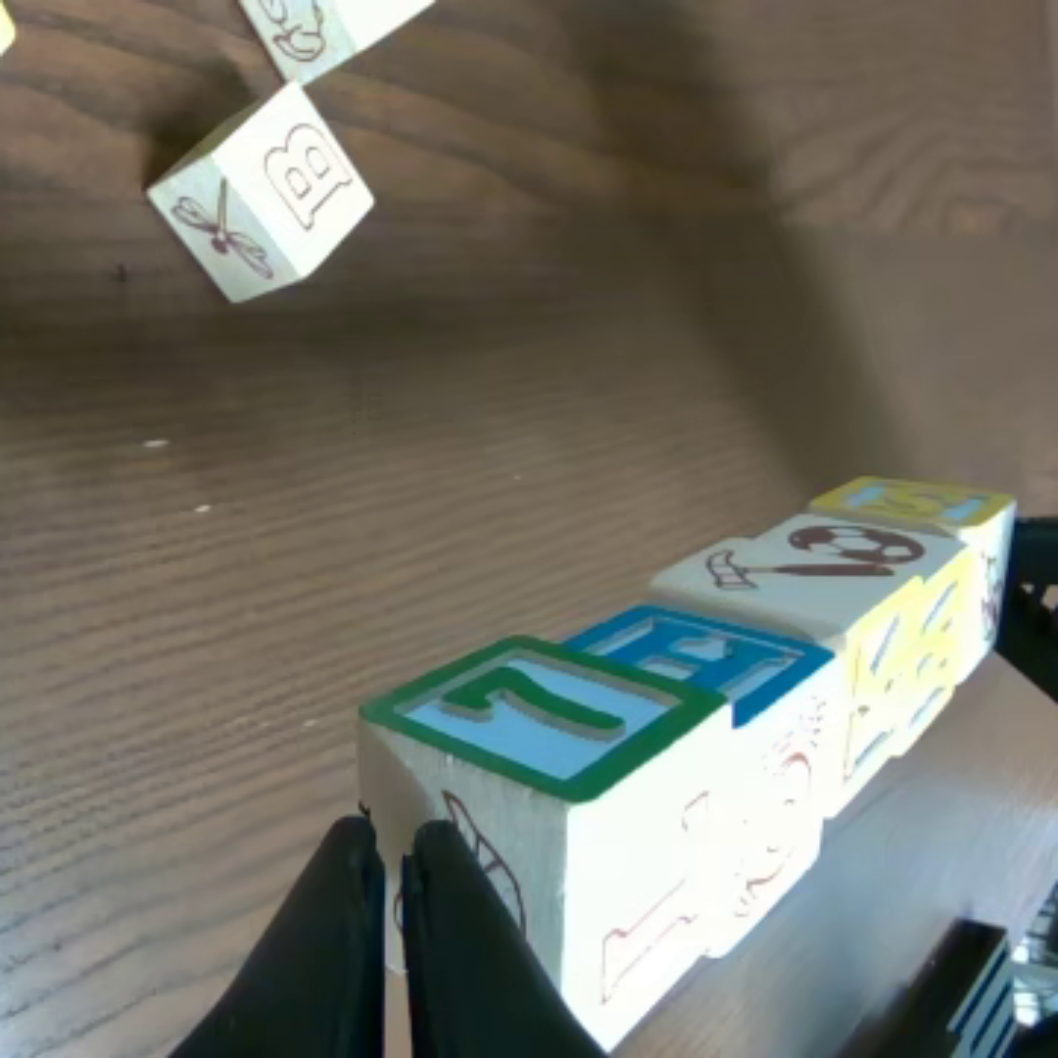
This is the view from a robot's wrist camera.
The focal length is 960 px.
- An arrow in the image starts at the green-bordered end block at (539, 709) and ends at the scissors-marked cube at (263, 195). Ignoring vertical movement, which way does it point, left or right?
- left
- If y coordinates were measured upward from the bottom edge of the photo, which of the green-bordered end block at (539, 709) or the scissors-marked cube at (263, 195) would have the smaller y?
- the green-bordered end block
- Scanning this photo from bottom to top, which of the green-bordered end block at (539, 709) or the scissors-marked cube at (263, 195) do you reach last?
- the scissors-marked cube
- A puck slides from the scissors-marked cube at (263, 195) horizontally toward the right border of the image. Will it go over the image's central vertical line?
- yes
